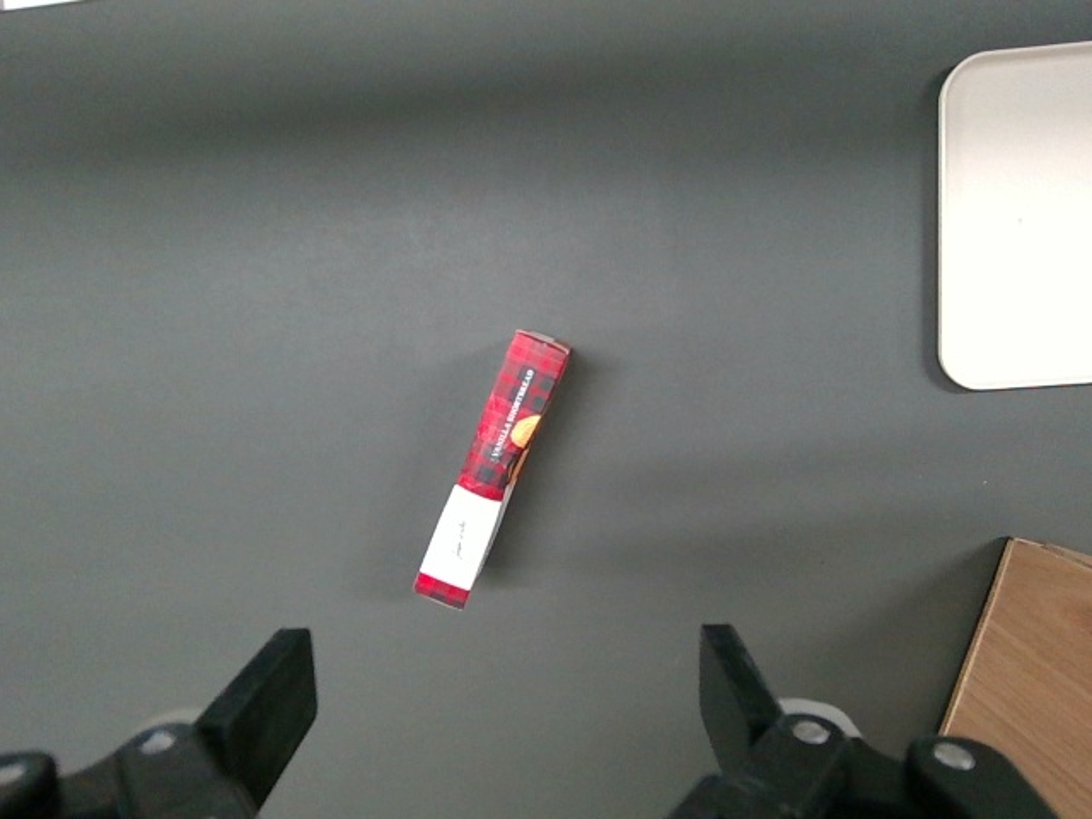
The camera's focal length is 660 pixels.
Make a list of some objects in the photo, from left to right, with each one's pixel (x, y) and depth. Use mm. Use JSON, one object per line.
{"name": "red and white box", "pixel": [533, 367], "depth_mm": 473}
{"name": "white plastic tray", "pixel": [1016, 178], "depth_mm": 524}

